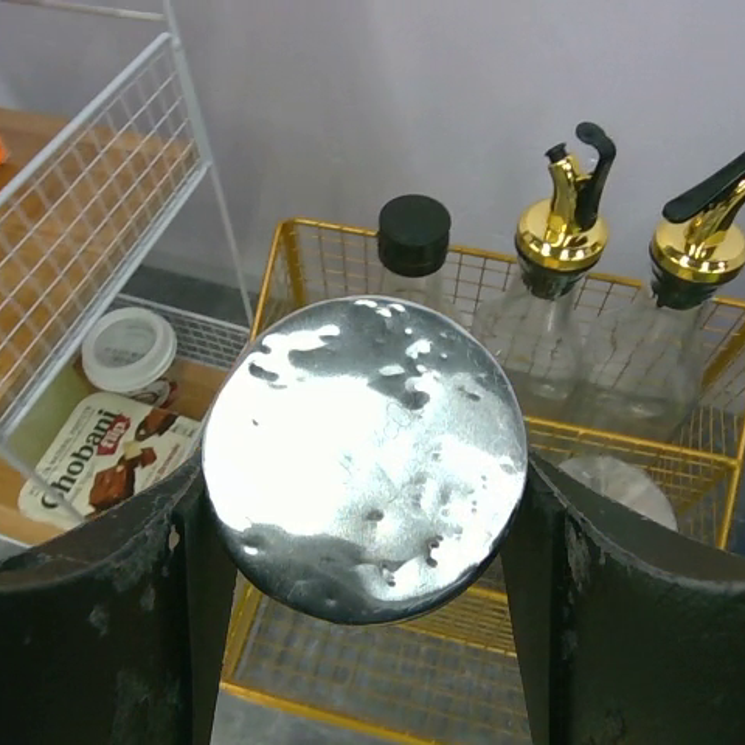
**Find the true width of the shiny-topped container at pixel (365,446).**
The estimated width of the shiny-topped container at pixel (365,446) is 2.2 inches.

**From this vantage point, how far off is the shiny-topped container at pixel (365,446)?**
The distance from the camera to the shiny-topped container at pixel (365,446) is 4.3 inches.

